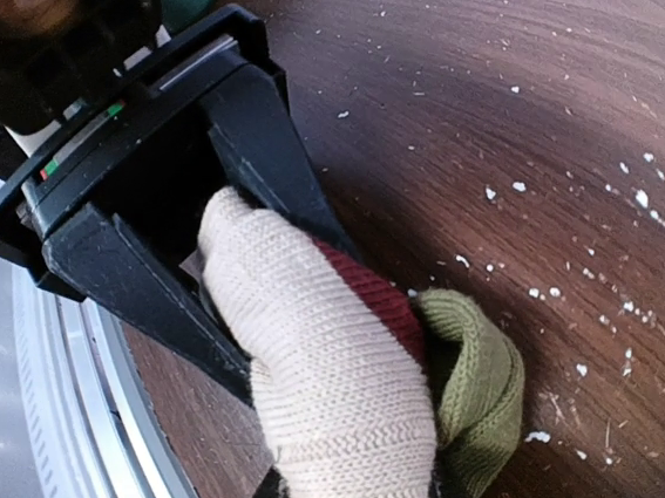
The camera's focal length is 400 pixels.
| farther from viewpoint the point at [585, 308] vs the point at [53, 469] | point at [53, 469] |
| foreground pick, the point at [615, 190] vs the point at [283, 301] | point at [283, 301] |
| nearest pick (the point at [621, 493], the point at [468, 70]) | point at [621, 493] |
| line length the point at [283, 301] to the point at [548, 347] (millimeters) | 72 |
